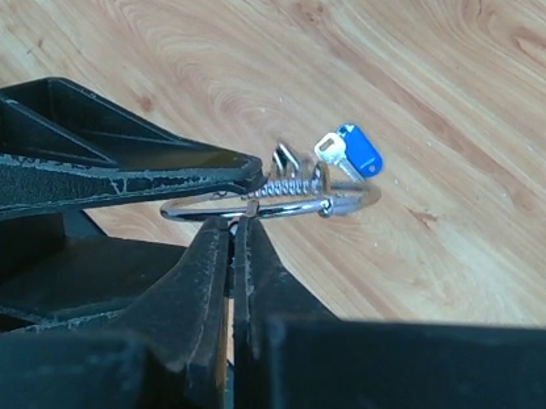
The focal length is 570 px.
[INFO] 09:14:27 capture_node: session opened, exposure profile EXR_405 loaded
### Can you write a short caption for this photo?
A black gripper grasps a metal ring beside a key and a blue tag.

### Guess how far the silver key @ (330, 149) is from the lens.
18.9 inches

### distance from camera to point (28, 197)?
5.2 inches

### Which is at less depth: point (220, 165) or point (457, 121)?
Point (220, 165)

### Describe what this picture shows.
A black gripper holds a shiny metal ring with a spring, with a silver key and a blue tag next to it, above a light wood-grain surface.

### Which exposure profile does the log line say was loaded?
EXR_405

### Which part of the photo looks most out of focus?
The dark gripper parts along the bottom edge

